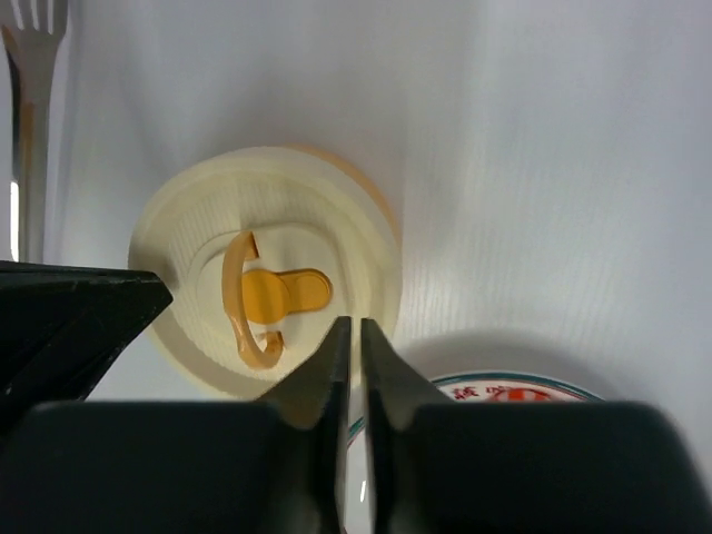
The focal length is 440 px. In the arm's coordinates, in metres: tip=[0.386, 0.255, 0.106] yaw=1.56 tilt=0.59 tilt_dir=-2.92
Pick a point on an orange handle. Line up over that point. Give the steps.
Orange handle: at (240, 250)
Where the gripper would land: (365, 302)
Gap right in the image: about -0.048 m
Gap up in the image: about 0.020 m
Image right, in the arm's axes = (cos(yaw), sin(yaw)) = (cos(1.56), sin(1.56)) = (0.011, 1.000)
Image up, in the arm's axes = (-sin(yaw), cos(yaw)) = (-1.000, 0.011)
Move = gap right * image right + gap up * image up = -0.048 * (0.011, 1.000) + 0.020 * (-1.000, 0.011) = (-0.021, -0.048) m
Target = tip + move = (0.386, 0.255) + (-0.021, -0.048) = (0.365, 0.207) m
Distance to move = sqrt((-0.021)^2 + (-0.048)^2) = 0.052 m
Lined up before moving (within 0.02 m)? 0.052 >= 0.02, so no
